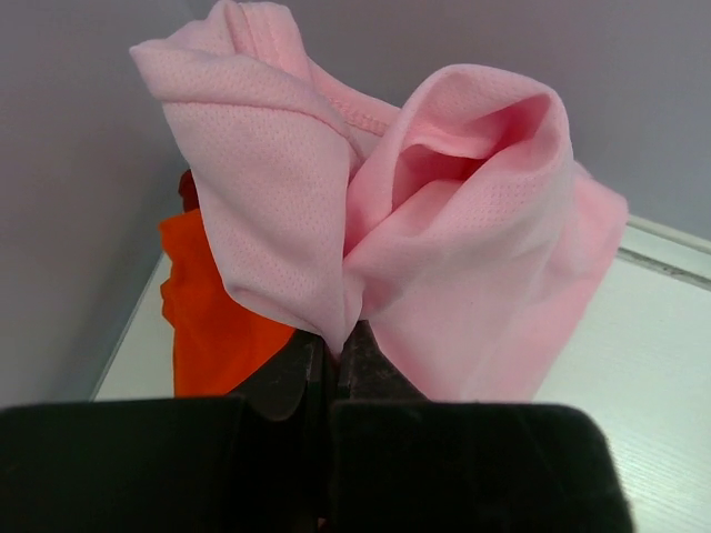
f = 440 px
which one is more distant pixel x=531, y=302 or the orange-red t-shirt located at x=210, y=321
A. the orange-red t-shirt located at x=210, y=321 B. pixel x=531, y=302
A
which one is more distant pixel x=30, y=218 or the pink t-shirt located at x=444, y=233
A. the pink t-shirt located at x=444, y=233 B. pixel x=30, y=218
B
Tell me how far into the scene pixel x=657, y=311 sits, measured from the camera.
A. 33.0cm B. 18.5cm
A
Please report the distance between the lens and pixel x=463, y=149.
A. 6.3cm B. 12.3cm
B
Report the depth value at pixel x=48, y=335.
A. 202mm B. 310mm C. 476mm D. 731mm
B
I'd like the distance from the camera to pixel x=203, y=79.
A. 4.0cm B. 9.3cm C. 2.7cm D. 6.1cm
B
